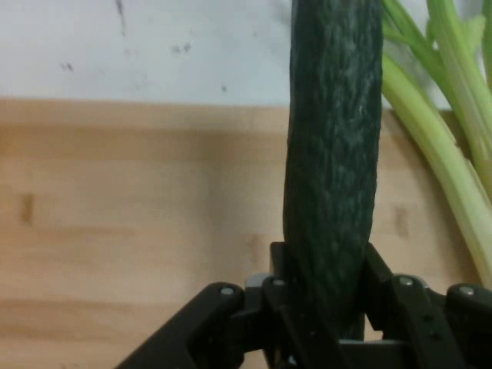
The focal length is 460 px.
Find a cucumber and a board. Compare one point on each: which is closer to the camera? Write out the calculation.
Cucumber: at (334, 170), depth: about 14.6 cm
Board: at (139, 231), depth: about 31.7 cm
Compare the depths: 14.6 < 31.7
Closer to the camera: cucumber
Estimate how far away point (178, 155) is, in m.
0.33
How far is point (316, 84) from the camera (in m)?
0.14
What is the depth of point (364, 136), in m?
0.15
